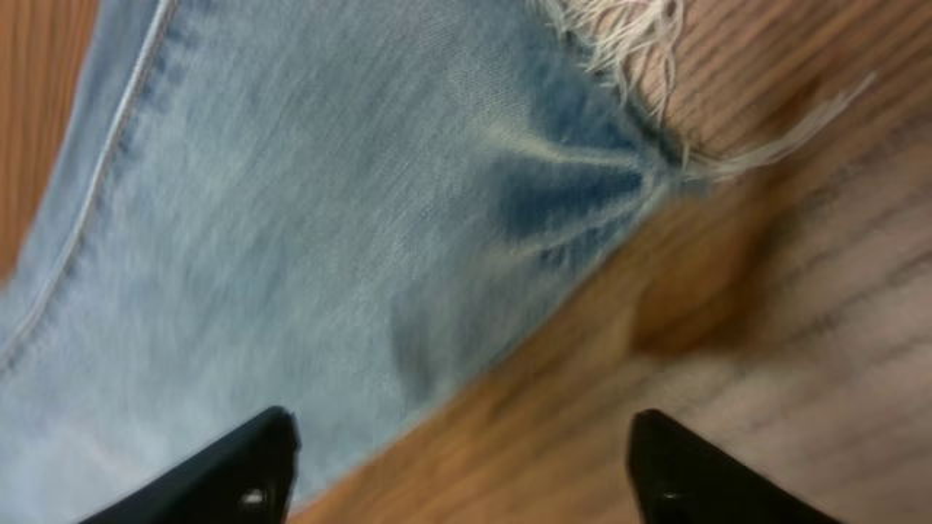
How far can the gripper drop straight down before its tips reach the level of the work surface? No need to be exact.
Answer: about 3 cm
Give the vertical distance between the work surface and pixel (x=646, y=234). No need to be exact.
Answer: about 0 cm
